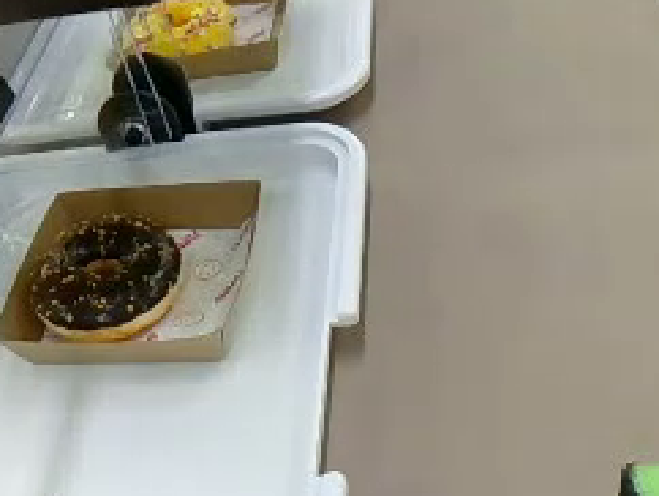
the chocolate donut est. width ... 8.8 centimetres
